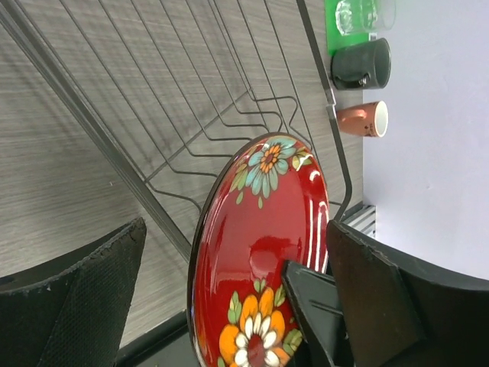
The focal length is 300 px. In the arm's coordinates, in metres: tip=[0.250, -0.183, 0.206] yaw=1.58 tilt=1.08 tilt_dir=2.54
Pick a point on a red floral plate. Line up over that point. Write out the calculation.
Red floral plate: pixel (263, 218)
Spot straight below the gripper: (225, 219)
Gap right in the image: about 0.038 m
Gap up in the image: about -0.005 m
Image right, in the arm's axes = (cos(yaw), sin(yaw)) = (cos(1.58), sin(1.58)) = (-0.009, 1.000)
Image up, in the arm's axes = (-sin(yaw), cos(yaw)) = (-1.000, -0.009)
Move = gap right * image right + gap up * image up = 0.038 * (-0.009, 1.000) + (-0.005) * (-1.000, -0.009) = (0.005, 0.038) m
New position = tip + move = (0.250, -0.183) + (0.005, 0.038) = (0.255, -0.145) m
Length of the move = sqrt(0.005^2 + 0.038^2) = 0.038 m
Lined up before moving (within 0.02 m)? 0.038 >= 0.02, so no
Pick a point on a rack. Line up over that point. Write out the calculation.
Rack: pixel (194, 87)
Spot straight below the gripper: (225, 219)
Gap right in the image: about 0.119 m, after correcting for the viewing angle (in raw pixels, the point is left of the landing spot)
Gap up in the image: about 0.119 m
Image right, in the arm's axes = (cos(yaw), sin(yaw)) = (cos(1.58), sin(1.58)) = (-0.009, 1.000)
Image up, in the arm's axes = (-sin(yaw), cos(yaw)) = (-1.000, -0.009)
Move = gap right * image right + gap up * image up = 0.119 * (-0.009, 1.000) + 0.119 * (-1.000, -0.009) = (-0.120, 0.118) m
New position = tip + move = (0.250, -0.183) + (-0.120, 0.118) = (0.130, -0.065) m
Length of the move = sqrt((-0.120)^2 + 0.118^2) = 0.168 m
Lined up before moving (within 0.02 m)? 0.168 >= 0.02, so no
